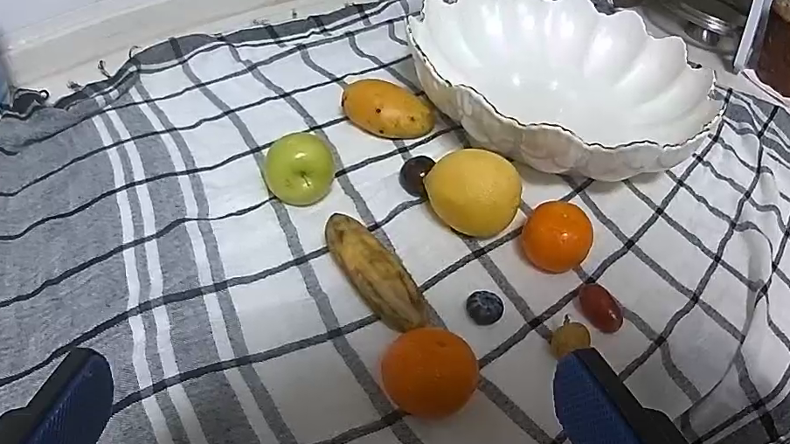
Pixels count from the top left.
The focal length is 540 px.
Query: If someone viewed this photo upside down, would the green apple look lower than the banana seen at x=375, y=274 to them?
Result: yes
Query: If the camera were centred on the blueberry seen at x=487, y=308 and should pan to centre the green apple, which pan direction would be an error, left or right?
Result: right
